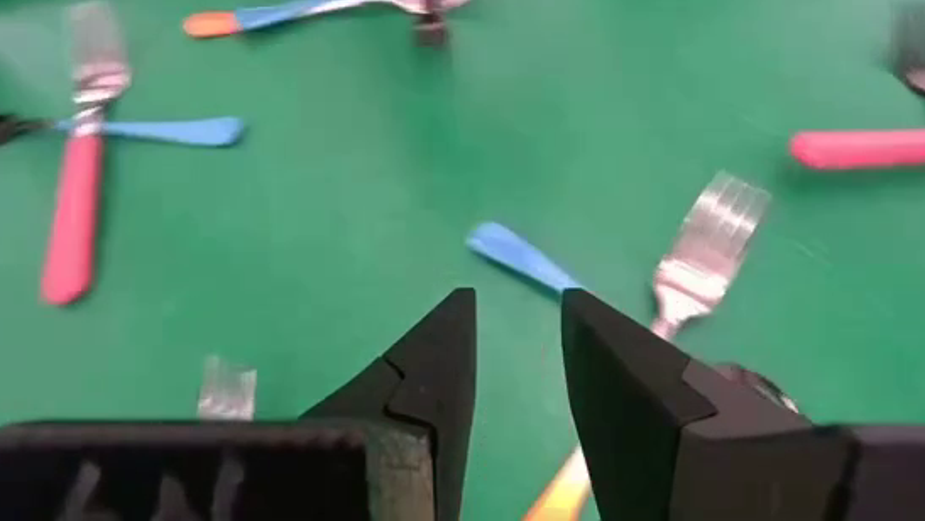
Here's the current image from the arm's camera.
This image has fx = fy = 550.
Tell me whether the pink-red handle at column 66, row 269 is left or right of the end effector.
Left
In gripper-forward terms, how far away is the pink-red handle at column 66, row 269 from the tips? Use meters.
Approximately 0.147 meters
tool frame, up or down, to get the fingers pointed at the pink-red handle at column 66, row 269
Down
